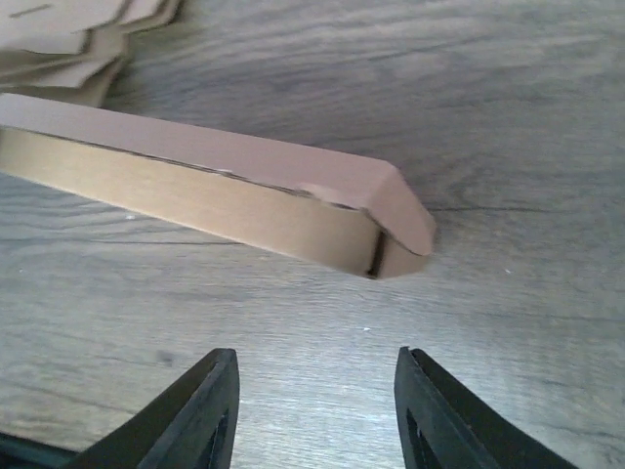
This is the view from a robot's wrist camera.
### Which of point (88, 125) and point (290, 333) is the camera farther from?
point (290, 333)

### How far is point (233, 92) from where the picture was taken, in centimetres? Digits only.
29.3

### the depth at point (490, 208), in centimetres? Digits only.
22.1

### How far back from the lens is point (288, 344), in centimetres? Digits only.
26.0

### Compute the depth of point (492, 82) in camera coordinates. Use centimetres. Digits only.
22.6

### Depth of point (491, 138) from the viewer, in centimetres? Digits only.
22.3

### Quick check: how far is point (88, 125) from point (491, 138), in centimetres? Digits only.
21.2

